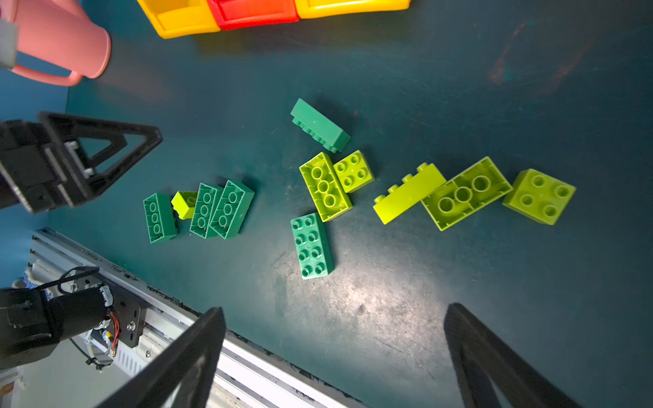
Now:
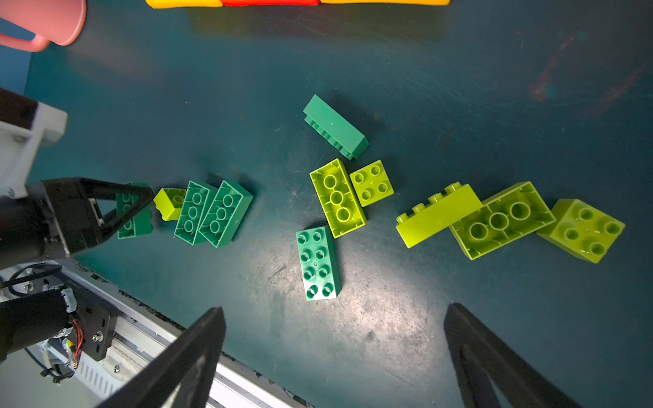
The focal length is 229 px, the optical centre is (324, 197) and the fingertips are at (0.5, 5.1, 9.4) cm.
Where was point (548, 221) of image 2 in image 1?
[506, 190]
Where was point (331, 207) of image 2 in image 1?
[319, 196]
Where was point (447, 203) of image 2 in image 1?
[415, 181]
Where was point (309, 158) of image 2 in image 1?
[300, 155]
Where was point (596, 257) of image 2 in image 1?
[550, 219]
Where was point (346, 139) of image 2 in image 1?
[327, 135]
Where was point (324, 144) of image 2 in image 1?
[311, 141]
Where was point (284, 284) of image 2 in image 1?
[284, 269]
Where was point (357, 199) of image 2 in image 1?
[341, 186]
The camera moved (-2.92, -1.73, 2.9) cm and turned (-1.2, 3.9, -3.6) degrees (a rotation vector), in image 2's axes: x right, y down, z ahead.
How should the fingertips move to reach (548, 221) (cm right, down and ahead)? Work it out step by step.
Same point in image 1: (506, 190)
Lens distortion: small
With the camera's turn undone = (506, 190) rotated by (1.2, -3.9, 3.6) degrees = (482, 196)
Parallax in x = 482 − 548 = -66 px
Pixels from centre = 482 − 324 = 158 px
Depth = (focal length × move right − pixels from centre × move ahead) ÷ parallax = (229 × (-2.92) − 158 × 2.9) ÷ (-66) = (-668.68 − 458.2) ÷ (-66) = -1126.88 ÷ (-66) = 17.1 cm
Right of the camera = (x − centre x) × depth ÷ focal length = (548 − 324) × 17.1 ÷ 229 = 16.7 cm
Down from the camera = (y − centre y) × depth ÷ focal length = (221 − 197) × 17.1 ÷ 229 = 1.8 cm
Offset = (right, down, depth) − fingertips = (16.7, 1.8, 17.1) − (0.5, 5.1, 9.4) = (16.2, -3.3, 7.7) cm
Between the fingers? no
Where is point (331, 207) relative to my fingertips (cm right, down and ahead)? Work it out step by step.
Same point in image 1: (319, 196)
Lens distortion: small
With the camera's turn undone = (319, 196) rotated by (1.2, -3.9, 3.6) degrees = (304, 190)
Parallax in x = 304 − 331 = -27 px
Pixels from centre = 304 − 324 = -20 px
Depth = (focal length × move right − pixels from centre × move ahead) ÷ parallax = (229 × (-2.92) − (-20) × 2.9) ÷ (-27) = (-668.68 − (-58)) ÷ (-27) = -610.68 ÷ (-27) = 22.6 cm
Right of the camera = (x − centre x) × depth ÷ focal length = (331 − 324) × 22.6 ÷ 229 = 0.7 cm
Down from the camera = (y − centre y) × depth ÷ focal length = (207 − 197) × 22.6 ÷ 229 = 1.0 cm
Offset = (right, down, depth) − fingertips = (0.7, 1.0, 22.6) − (0.5, 5.1, 9.4) = (0.2, -4.1, 13.2) cm
Between the fingers? no
